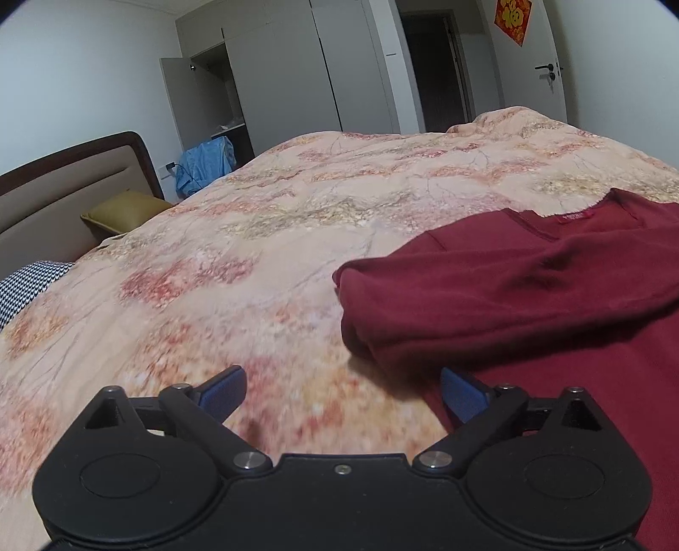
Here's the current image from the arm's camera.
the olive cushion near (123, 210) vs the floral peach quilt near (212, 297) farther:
olive cushion
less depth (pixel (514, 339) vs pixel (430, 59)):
pixel (514, 339)
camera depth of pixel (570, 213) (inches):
11.7
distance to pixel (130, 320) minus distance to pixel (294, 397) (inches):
4.9
